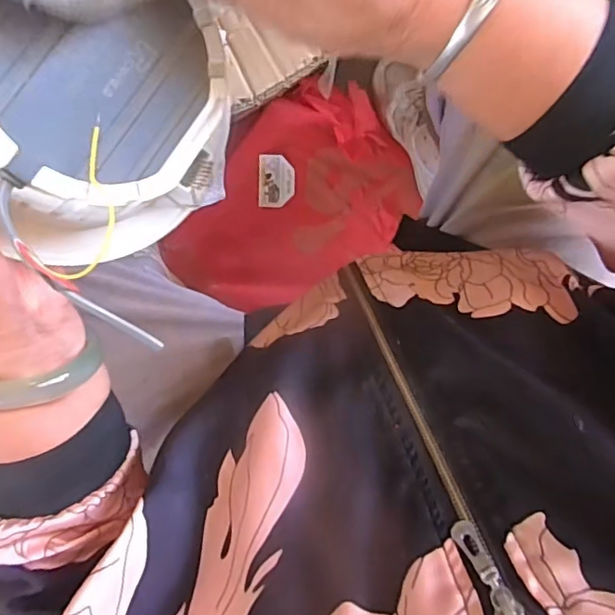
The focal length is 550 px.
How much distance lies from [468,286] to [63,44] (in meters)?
0.230

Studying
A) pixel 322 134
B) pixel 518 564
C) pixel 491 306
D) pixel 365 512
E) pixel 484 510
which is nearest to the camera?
pixel 518 564

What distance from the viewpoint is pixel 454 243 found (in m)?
0.470

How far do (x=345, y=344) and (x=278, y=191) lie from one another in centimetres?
58.8

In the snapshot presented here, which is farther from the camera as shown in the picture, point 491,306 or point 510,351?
point 491,306

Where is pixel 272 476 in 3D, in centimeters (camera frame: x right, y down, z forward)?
(-1.6, 7.6, 24.8)

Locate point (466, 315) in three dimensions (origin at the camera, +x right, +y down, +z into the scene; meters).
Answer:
(0.083, 0.004, 0.292)

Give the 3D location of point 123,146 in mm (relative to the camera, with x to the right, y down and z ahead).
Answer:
(-77, -67, 231)

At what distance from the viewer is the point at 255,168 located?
0.846 m

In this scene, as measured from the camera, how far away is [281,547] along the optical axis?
0.223 metres

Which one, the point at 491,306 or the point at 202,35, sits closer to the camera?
the point at 202,35

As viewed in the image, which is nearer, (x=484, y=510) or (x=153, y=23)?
(x=484, y=510)

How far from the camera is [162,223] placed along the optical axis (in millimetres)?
302

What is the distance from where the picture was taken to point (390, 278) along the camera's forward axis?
0.332 metres

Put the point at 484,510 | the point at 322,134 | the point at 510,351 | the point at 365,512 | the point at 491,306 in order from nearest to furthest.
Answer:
1. the point at 484,510
2. the point at 365,512
3. the point at 510,351
4. the point at 491,306
5. the point at 322,134

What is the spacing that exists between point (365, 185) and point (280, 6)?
0.640m

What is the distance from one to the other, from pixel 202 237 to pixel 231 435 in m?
0.603

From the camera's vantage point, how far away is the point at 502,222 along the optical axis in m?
0.439

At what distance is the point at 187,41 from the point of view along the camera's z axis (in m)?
0.240

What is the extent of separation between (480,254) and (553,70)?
12.6 centimetres

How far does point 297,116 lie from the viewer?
83.5 cm

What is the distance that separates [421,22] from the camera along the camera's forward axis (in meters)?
0.222

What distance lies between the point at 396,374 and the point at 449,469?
63 millimetres
